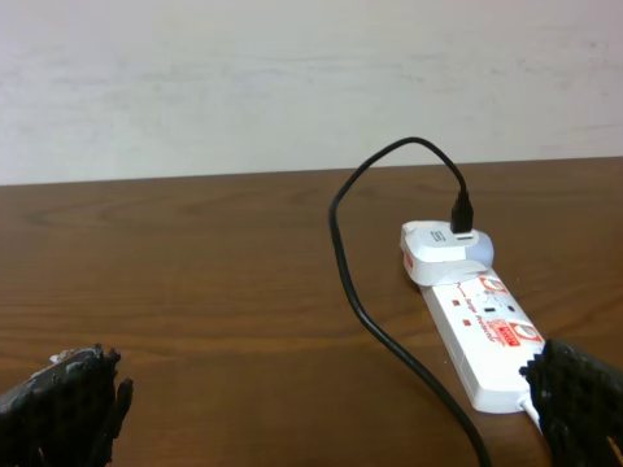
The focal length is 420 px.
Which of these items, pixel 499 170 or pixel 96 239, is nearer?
pixel 96 239

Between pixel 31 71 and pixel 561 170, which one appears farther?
pixel 561 170

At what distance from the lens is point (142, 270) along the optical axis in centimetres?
41.5

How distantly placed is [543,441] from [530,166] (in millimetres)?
455

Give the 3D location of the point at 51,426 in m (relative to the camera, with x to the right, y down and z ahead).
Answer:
(-0.044, 0.033, 0.071)

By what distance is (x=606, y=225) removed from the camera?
1.513 ft

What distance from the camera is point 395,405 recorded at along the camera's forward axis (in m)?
0.276

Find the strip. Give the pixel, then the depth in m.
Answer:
[489, 340], 0.288 m

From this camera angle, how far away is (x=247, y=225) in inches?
19.02

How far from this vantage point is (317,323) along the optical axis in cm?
34.3

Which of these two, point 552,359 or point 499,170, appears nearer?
point 552,359

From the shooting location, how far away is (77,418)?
0.077 m

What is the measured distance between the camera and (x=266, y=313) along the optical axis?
356mm

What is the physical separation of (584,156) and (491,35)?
247 millimetres

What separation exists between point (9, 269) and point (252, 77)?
0.352m

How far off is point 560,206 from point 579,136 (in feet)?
0.609

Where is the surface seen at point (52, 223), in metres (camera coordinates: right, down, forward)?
(-0.308, -0.012, 0.500)

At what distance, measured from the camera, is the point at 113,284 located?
39.6 cm
